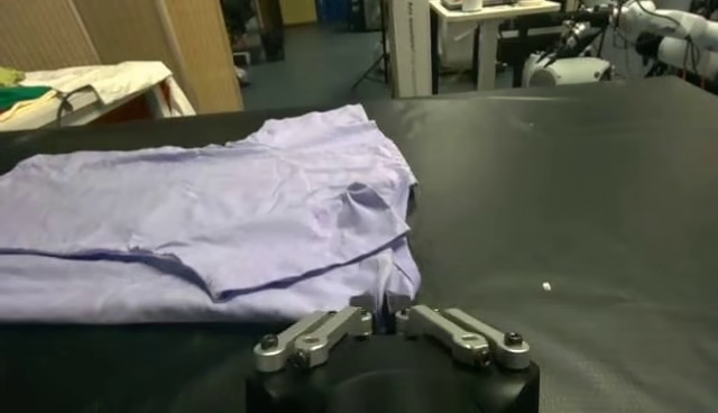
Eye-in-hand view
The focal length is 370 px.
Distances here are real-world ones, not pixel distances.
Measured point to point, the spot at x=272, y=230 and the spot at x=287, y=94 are 339.1 cm apart.
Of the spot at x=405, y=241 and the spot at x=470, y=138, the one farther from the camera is the spot at x=470, y=138.
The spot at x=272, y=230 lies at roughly 30.7 cm from the camera.
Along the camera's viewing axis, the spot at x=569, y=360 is 20.8 cm out.
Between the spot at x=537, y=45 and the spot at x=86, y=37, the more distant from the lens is the spot at x=537, y=45.
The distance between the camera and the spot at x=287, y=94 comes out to 344.9 cm.
